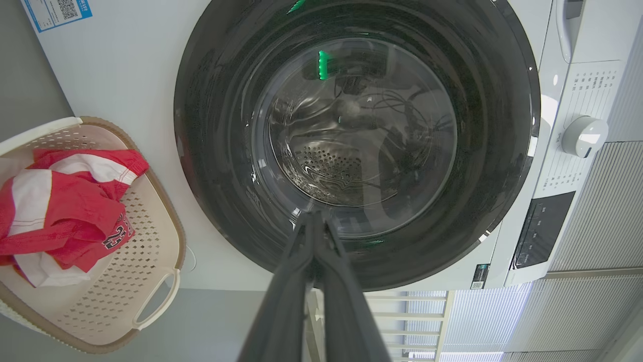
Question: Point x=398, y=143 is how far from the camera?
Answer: 351 millimeters

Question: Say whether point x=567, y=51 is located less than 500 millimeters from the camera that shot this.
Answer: yes

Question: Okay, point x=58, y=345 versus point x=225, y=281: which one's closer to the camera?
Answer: point x=58, y=345

